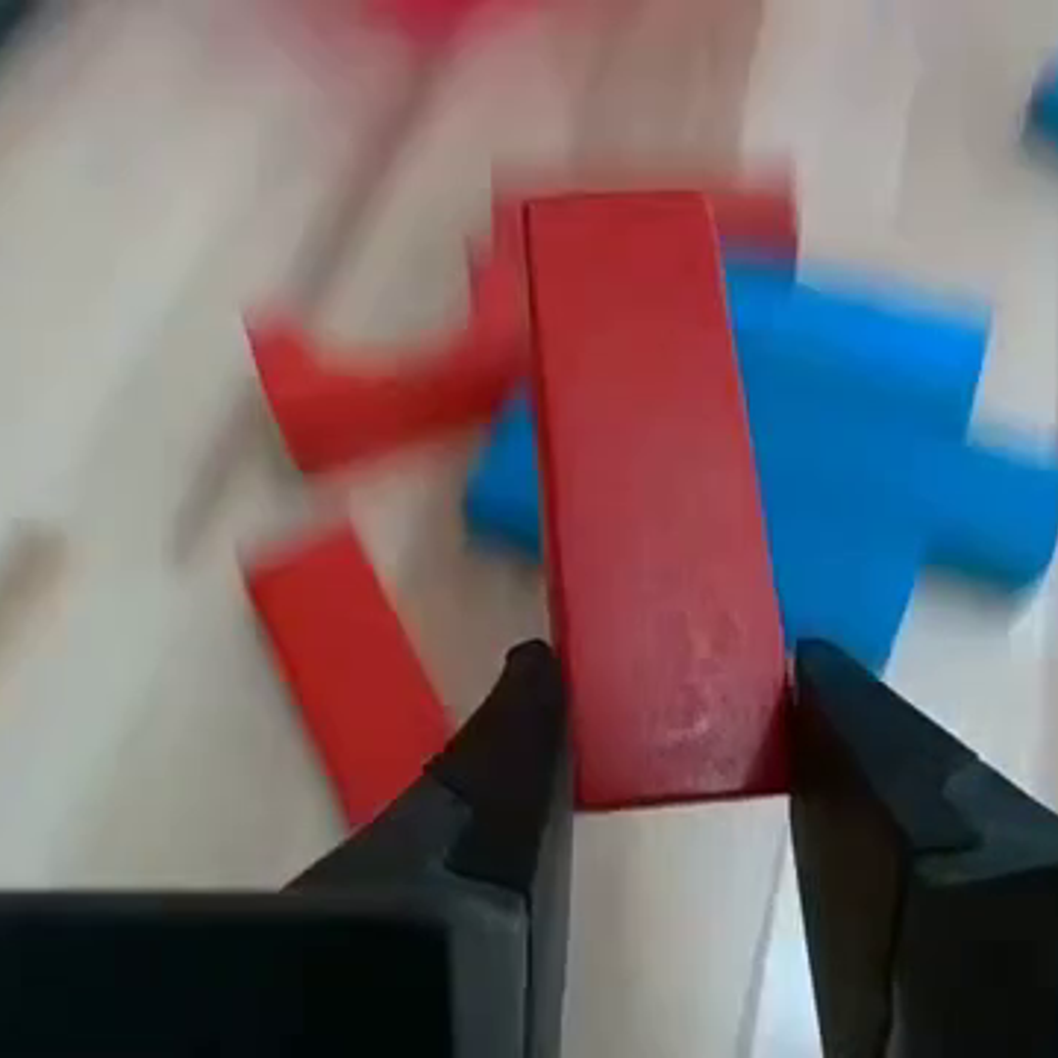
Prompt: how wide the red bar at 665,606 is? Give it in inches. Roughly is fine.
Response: 1

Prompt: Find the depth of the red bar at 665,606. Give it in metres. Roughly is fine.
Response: 0.10

